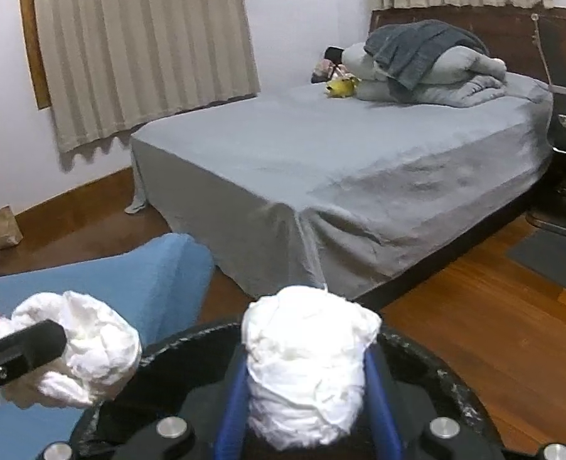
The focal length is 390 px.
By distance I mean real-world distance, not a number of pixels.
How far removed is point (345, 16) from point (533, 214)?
2474mm

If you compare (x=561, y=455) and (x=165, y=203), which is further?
(x=165, y=203)

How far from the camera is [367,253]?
96.2 centimetres

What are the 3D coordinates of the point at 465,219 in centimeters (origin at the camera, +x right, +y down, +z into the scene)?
(60.9, -4.2, 118.8)

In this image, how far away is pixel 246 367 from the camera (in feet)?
0.37

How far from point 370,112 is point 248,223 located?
0.85 meters

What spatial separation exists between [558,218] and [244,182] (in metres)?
1.36

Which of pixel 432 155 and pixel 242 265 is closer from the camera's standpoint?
pixel 432 155

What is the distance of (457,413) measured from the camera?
23.9cm

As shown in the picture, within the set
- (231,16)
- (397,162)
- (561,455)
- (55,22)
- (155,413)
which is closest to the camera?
(561,455)

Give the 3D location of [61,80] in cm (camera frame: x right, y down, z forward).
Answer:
(-146.1, -100.7, 208.3)

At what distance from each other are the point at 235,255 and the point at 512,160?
3.659 ft

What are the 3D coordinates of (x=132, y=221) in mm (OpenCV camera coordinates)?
(-870, -62, 2109)

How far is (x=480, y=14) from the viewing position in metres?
1.98

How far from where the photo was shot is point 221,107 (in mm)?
2205

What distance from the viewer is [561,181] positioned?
1635 mm

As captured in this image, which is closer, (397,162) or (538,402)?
(538,402)

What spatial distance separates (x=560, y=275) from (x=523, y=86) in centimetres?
113.2

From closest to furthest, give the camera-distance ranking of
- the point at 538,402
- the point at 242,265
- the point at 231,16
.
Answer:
the point at 538,402
the point at 242,265
the point at 231,16

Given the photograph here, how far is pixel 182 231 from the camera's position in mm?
1721

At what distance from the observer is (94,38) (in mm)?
2111

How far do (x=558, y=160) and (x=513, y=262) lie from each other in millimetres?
839

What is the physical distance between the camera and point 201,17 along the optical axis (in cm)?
246.6
